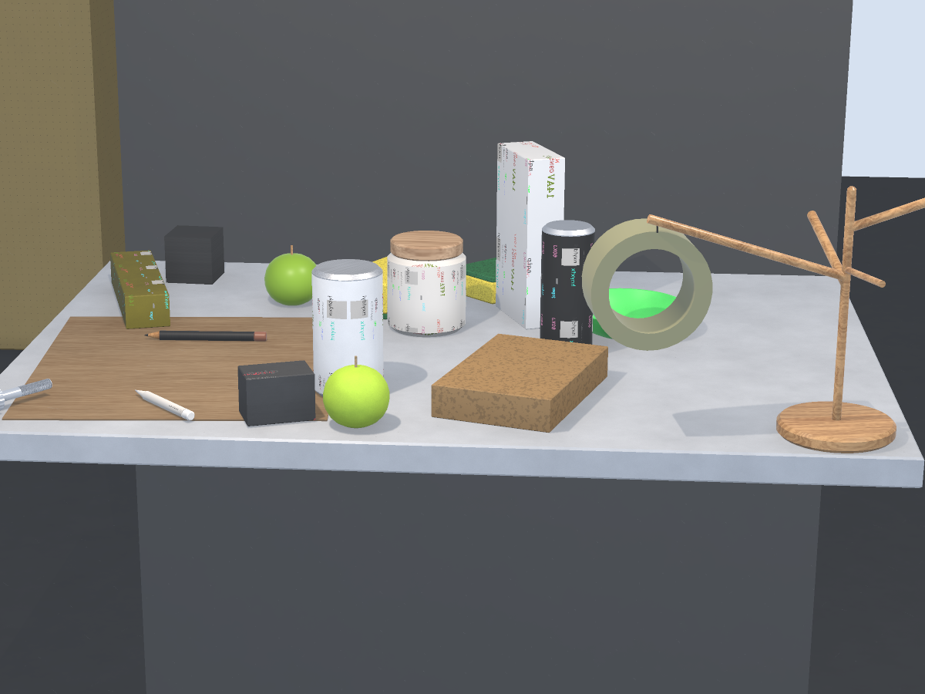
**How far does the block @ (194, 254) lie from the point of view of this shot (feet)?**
7.2

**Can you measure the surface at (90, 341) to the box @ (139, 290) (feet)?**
0.3

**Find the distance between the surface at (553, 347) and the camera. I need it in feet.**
6.1

